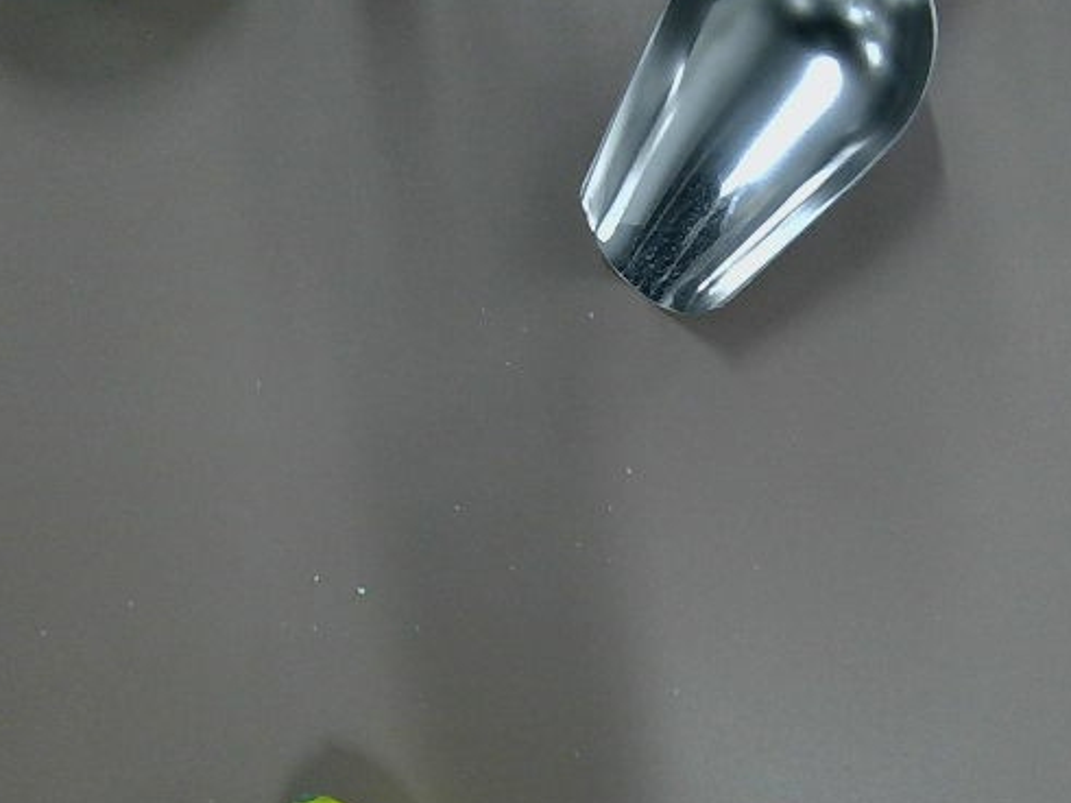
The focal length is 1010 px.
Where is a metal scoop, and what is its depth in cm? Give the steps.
Position in the image: (781, 73)
Edges: (646, 50), (865, 171)
Apparent size = √((865 - 646)² + (171 - 50)²) = 250 px
Physical size ≈ 9.2 cm
Distance = focal length · physical size / apparent size = 1010 · 9.2 / 250 = 37.2 cm
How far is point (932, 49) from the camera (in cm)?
34.4
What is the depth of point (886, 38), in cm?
36.0
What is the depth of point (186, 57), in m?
0.425
